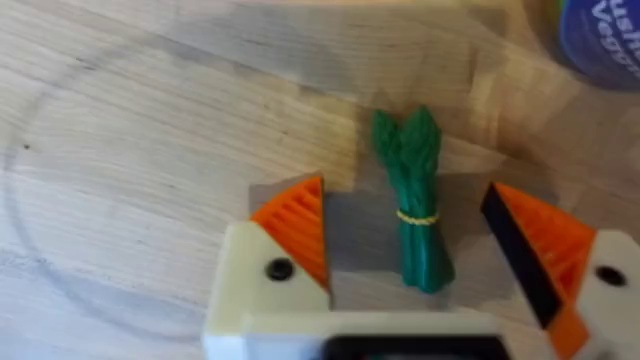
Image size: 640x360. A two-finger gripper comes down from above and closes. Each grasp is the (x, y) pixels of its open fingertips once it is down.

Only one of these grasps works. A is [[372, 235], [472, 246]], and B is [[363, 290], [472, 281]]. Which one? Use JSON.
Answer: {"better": "A", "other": "slips"}

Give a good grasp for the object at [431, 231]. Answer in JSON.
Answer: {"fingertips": [[371, 206], [450, 190]]}

